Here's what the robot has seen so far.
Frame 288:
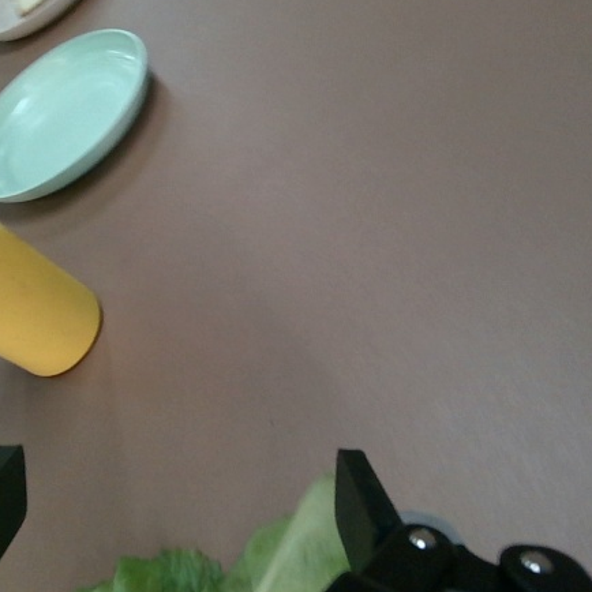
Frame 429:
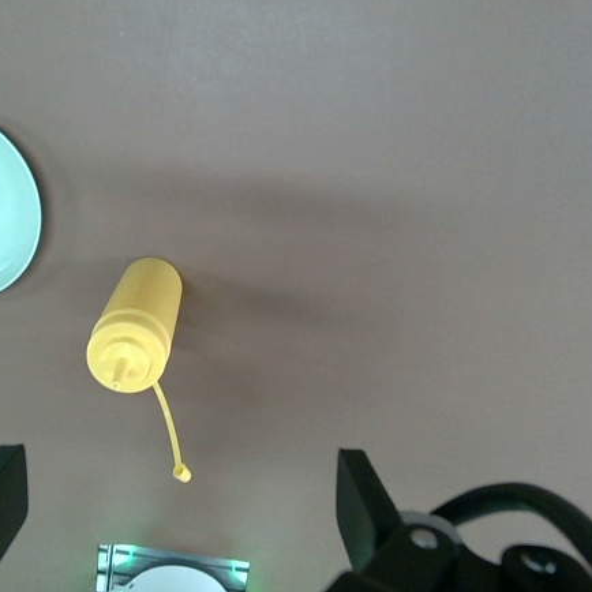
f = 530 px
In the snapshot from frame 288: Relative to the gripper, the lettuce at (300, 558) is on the right.
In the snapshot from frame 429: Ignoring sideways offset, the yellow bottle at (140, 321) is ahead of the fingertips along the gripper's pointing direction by 24.2 cm.
